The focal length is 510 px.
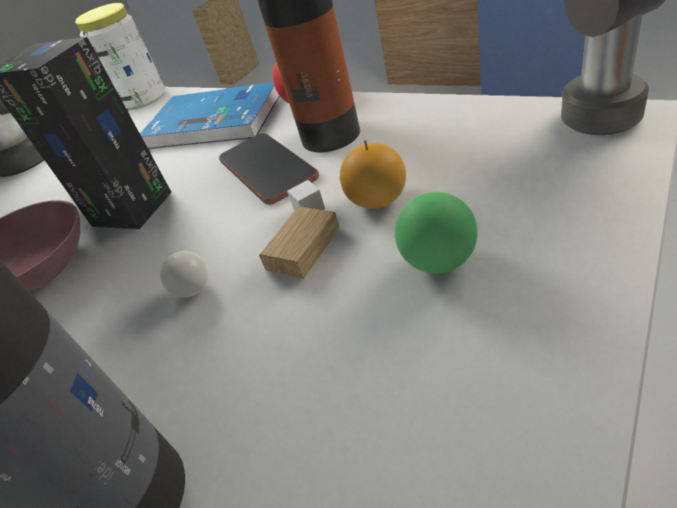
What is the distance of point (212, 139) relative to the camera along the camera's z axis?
70.1 cm

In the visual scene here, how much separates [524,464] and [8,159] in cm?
79.5

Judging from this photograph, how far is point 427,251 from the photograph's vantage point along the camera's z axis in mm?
387

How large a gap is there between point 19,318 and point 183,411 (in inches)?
7.23

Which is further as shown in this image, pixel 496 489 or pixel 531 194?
pixel 531 194

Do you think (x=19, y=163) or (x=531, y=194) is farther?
(x=19, y=163)

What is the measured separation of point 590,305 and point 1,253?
23.85 inches

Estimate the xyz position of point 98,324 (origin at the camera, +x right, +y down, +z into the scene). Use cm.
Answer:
(-22.6, 6.6, 47.7)

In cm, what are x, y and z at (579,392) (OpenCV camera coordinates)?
(15.4, 8.9, 32.4)

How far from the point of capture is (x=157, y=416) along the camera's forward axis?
38.5cm

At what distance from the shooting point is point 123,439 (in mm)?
281

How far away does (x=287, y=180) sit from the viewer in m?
0.571

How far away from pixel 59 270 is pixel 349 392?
1.155 ft

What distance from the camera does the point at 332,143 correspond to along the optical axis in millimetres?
606

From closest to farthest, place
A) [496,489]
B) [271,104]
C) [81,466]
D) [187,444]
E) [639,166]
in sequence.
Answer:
[81,466], [496,489], [187,444], [639,166], [271,104]

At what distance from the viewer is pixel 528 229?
44.2 cm

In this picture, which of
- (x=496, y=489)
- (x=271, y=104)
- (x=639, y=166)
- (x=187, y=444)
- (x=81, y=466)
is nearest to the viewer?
(x=81, y=466)

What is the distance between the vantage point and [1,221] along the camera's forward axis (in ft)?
1.908

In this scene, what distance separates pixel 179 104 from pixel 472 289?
569mm

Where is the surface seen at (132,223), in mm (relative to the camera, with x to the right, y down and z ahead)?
(-234, -35, 576)

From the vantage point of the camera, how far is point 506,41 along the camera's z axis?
1680 millimetres

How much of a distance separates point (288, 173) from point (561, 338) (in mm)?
346
